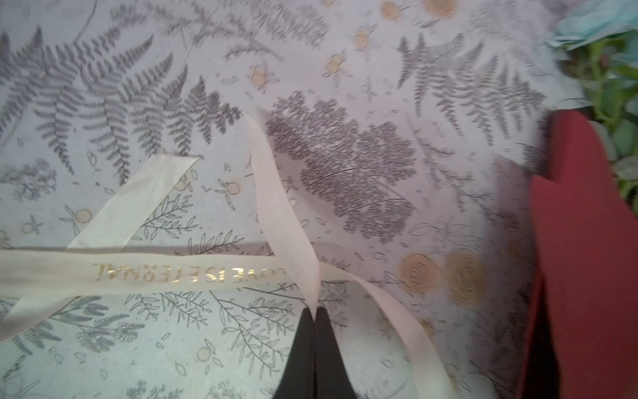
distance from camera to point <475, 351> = 16.7 cm
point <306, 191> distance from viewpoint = 16.3 cm
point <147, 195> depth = 14.4 cm
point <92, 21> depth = 15.5 cm
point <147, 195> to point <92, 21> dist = 12.2 cm
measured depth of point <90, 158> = 14.2 cm
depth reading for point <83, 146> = 14.2 cm
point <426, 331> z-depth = 16.2 cm
